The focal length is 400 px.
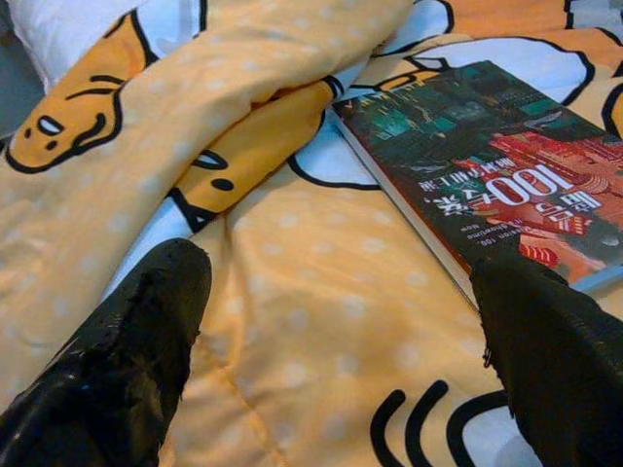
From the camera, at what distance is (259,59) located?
9.85 inches

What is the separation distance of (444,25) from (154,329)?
0.419 meters

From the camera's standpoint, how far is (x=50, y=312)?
209 millimetres

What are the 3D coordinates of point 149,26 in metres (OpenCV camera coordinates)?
(-0.128, -0.160, 0.305)

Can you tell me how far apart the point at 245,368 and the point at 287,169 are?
135 millimetres

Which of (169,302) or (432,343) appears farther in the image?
(432,343)

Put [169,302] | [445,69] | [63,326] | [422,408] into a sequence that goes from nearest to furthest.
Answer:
[169,302] < [422,408] < [63,326] < [445,69]

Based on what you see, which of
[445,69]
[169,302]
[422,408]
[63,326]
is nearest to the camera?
[169,302]

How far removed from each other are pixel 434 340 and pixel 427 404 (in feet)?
0.086

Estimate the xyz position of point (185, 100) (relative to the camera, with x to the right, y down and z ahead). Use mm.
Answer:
(-76, -77, 232)

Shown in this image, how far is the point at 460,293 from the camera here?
0.630 ft

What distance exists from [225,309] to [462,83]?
0.242 metres

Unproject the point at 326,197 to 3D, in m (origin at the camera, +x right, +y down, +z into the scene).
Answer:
(0.009, -0.021, 0.248)

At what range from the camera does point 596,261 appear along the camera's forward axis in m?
0.177

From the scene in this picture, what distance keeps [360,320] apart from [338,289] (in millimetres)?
20

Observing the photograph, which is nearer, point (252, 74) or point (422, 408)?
point (422, 408)

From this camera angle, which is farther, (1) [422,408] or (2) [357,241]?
(2) [357,241]

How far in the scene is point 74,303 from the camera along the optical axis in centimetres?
20.5

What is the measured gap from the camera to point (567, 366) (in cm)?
6.7

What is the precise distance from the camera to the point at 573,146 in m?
0.238

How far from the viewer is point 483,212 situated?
206 mm

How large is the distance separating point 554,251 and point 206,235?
177 mm

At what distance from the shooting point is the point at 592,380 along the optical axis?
0.061m
